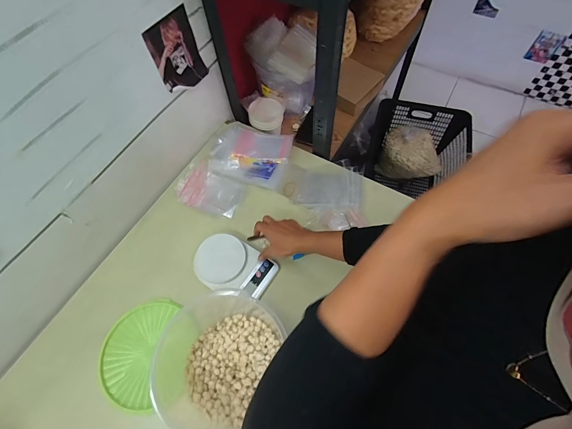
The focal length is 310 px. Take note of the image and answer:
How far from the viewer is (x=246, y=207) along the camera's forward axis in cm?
77.6

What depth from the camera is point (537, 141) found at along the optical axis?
0.163 metres

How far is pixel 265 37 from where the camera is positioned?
2.796 ft

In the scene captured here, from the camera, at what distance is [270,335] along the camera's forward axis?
1.883ft

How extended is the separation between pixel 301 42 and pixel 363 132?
0.803m

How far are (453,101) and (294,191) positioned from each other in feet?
6.110

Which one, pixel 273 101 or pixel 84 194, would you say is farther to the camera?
pixel 273 101

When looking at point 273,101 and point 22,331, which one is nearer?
point 22,331

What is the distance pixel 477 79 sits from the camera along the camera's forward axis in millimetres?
1977

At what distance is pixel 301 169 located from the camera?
831mm

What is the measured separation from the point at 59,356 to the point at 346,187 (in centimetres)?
76.1

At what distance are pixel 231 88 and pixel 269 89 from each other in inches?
5.37

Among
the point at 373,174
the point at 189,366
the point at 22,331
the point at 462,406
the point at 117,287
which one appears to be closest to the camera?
the point at 462,406

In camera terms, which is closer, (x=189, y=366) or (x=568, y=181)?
(x=568, y=181)

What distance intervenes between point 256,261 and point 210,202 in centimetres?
20.0

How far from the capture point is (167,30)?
61.4 cm

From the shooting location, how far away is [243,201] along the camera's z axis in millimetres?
776

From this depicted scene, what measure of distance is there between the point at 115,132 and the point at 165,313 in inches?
16.04

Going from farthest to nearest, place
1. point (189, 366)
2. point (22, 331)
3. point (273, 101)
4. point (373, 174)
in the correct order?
point (373, 174), point (273, 101), point (22, 331), point (189, 366)

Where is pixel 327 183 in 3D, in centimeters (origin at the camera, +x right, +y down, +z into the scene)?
(10.6, -7.9, 78.8)

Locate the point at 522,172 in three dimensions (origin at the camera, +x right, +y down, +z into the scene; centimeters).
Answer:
(12.5, -2.2, 16.2)

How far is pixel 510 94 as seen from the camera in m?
1.930

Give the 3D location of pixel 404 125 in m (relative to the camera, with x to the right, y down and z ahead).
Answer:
(0.629, -0.474, 1.622)
